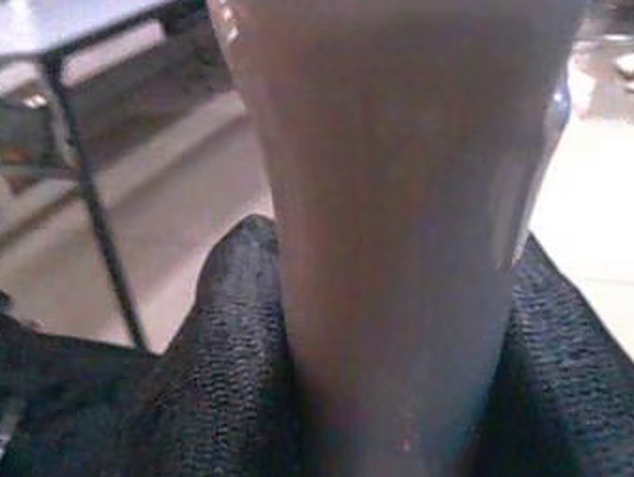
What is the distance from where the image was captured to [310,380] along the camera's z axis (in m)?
0.069

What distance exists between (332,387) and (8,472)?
36.81 inches

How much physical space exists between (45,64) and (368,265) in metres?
1.185

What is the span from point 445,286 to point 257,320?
0.065 feet

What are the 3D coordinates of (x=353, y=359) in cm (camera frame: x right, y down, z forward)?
(0.3, 1.0, 6.4)

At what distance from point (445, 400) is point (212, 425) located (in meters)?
0.020

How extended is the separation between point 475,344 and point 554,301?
0.53 inches

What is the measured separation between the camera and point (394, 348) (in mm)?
62

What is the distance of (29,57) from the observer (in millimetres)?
1129

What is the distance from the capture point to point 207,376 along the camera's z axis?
0.066 meters

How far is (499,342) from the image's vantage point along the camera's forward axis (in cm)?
6.9

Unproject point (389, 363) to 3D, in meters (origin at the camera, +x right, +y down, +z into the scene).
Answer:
(0.006, 0.010, 0.064)

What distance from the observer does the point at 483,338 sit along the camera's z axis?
0.214ft

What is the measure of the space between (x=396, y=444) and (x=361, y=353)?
11 millimetres

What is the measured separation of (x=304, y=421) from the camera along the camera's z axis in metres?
0.072

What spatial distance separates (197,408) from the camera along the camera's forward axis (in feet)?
0.207

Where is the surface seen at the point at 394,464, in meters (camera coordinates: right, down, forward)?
(0.007, 0.021, 0.071)

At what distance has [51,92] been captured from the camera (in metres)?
1.158
